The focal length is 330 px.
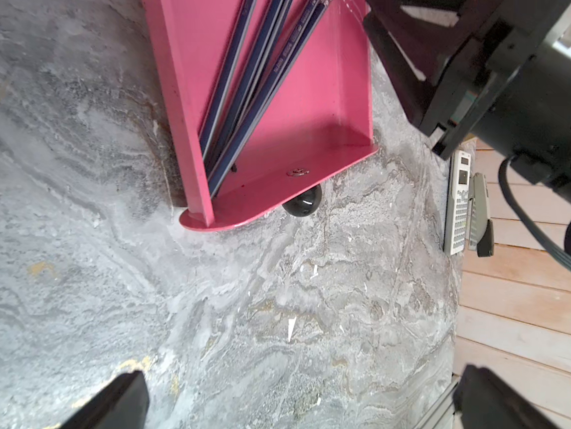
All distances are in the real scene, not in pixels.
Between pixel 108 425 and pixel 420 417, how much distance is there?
24.28 inches

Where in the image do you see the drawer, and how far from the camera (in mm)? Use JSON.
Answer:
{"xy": [330, 94], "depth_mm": 267}

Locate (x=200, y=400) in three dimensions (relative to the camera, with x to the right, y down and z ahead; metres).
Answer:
(-0.053, 0.111, 0.226)

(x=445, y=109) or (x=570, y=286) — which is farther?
(x=570, y=286)

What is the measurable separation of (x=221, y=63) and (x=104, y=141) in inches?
3.01

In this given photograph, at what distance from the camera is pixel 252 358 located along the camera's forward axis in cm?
25.7

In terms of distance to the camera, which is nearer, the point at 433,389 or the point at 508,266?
the point at 433,389

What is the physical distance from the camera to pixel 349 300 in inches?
13.86

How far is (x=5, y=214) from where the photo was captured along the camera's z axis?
0.142 metres

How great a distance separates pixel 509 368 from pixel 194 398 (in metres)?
0.697

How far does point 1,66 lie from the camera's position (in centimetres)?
13.4

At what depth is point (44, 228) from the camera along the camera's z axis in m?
0.152

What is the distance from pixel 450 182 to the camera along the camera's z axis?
552mm

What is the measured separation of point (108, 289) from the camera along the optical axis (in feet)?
0.575

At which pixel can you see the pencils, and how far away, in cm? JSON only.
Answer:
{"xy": [258, 54], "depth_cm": 20.7}

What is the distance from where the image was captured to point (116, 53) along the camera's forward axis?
16.2cm

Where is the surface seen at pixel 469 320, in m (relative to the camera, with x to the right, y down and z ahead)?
(0.393, 0.210, 0.709)

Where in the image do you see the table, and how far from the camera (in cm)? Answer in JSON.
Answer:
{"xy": [41, 248], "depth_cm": 15.2}

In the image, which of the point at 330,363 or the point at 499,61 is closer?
the point at 499,61

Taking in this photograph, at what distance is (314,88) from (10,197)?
194 millimetres
